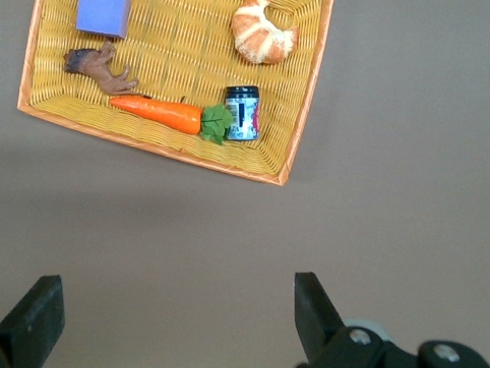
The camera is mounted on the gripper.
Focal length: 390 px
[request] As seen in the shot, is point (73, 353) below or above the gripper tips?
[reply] below
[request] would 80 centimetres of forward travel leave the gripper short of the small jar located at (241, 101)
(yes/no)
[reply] no
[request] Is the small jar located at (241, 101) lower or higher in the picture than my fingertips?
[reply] higher
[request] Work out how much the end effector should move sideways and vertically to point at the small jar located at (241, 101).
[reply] 6.4 centimetres to the right, 6.2 centimetres up
